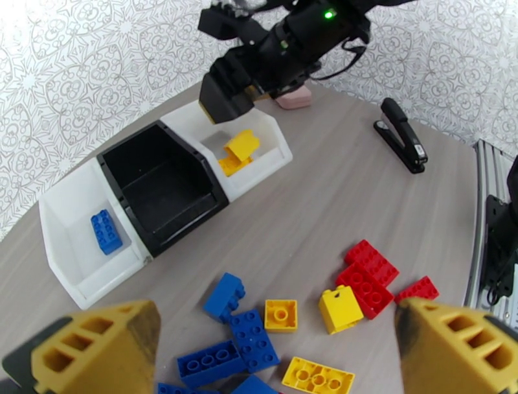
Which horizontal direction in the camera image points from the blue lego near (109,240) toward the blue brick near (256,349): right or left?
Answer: right
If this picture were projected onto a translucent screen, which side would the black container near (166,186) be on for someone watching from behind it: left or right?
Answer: right
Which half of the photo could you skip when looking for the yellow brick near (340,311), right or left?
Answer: left
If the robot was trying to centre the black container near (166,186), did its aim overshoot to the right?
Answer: yes
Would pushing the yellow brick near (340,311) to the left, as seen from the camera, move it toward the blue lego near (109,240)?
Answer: yes
